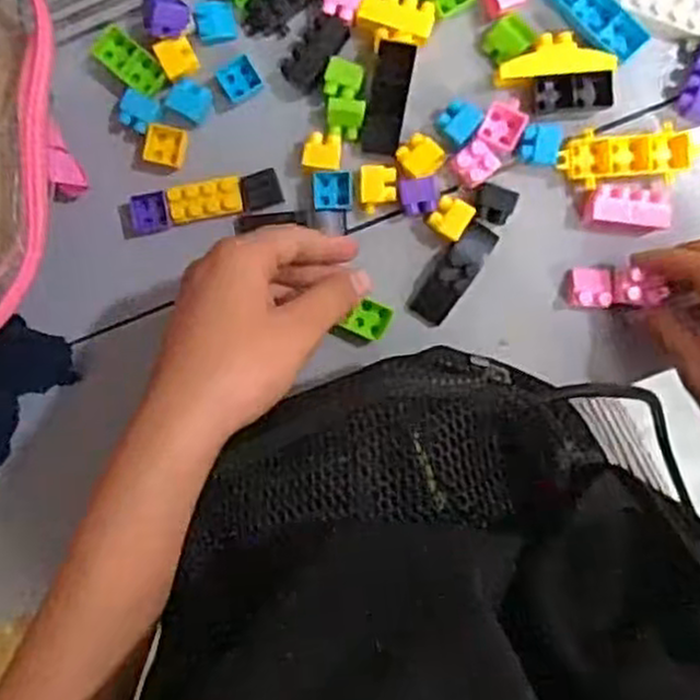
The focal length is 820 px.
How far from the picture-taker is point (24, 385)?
452 millimetres

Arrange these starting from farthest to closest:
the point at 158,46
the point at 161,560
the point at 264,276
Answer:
the point at 158,46 > the point at 264,276 > the point at 161,560

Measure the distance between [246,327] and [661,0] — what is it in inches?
11.33

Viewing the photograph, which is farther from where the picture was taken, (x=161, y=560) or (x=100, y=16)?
(x=100, y=16)

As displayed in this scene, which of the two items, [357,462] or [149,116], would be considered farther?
[149,116]

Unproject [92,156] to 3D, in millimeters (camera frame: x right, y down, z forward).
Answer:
(-146, -109, 450)

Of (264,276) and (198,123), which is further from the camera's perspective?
(198,123)

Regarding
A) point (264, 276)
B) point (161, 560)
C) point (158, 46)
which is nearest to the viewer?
point (161, 560)

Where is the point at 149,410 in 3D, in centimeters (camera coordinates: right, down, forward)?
(-7.2, 2.2, 29.0)

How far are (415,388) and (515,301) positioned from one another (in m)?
0.159

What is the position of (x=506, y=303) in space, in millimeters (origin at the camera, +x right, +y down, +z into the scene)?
(86, -26, 457)

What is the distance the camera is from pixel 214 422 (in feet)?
0.973

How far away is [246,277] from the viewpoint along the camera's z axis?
0.317 m

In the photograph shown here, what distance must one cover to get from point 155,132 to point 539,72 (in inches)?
8.09

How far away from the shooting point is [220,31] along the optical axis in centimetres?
43.5

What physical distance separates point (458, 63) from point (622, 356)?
0.183 meters

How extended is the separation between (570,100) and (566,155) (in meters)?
0.029

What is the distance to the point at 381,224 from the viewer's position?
1.481 feet

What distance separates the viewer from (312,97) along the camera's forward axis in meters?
0.444

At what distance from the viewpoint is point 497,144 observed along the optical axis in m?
0.439

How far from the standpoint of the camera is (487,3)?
433 mm

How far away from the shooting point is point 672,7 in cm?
42.5

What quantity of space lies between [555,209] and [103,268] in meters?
0.256
